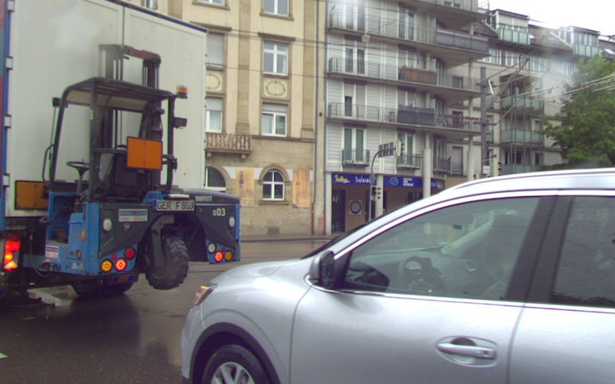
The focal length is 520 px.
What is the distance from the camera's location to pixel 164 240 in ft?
17.5

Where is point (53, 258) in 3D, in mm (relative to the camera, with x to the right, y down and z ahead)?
(-3400, 869, 7136)

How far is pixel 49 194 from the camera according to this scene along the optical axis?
18.2 ft

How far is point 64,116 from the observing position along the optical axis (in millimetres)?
5872

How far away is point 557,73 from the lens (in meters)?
45.5

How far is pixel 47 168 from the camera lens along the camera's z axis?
5751 millimetres

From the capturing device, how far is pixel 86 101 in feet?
18.1

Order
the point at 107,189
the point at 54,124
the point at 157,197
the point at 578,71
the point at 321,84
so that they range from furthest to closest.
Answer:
the point at 578,71 > the point at 321,84 > the point at 54,124 > the point at 157,197 > the point at 107,189

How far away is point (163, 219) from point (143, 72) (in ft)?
7.07

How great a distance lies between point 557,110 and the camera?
45.0m

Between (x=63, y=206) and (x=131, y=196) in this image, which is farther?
(x=63, y=206)

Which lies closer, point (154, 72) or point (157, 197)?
point (157, 197)

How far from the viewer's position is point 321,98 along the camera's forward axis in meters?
31.9

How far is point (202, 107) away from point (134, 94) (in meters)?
1.71

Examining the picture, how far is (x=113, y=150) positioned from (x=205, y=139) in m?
2.38

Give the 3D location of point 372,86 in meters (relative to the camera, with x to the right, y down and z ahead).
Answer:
(4.29, -6.68, 33.59)

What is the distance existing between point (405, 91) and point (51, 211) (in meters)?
31.4

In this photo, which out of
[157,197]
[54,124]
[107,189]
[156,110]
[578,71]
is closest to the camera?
[107,189]

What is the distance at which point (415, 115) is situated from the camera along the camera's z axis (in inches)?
1345

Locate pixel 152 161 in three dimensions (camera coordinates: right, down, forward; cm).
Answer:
(-152, -29, 518)

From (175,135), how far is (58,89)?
5.04 ft

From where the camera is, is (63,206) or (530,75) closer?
(63,206)

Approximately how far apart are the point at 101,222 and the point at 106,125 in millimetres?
1468
